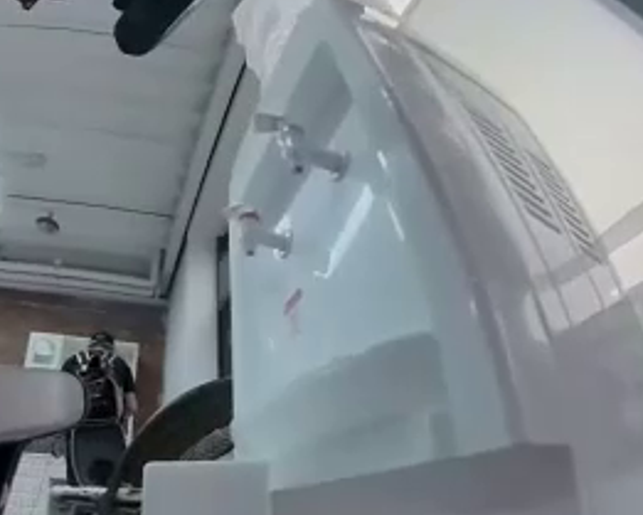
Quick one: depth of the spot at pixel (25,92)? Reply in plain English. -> Estimated at 2.078 m.
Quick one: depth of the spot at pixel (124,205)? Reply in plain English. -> Estimated at 3.056 m.
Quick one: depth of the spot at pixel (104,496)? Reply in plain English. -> Estimated at 0.414 m.
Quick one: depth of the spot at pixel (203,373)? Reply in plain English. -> Estimated at 2.404 m.
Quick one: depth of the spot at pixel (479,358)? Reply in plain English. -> Estimated at 0.149 m.
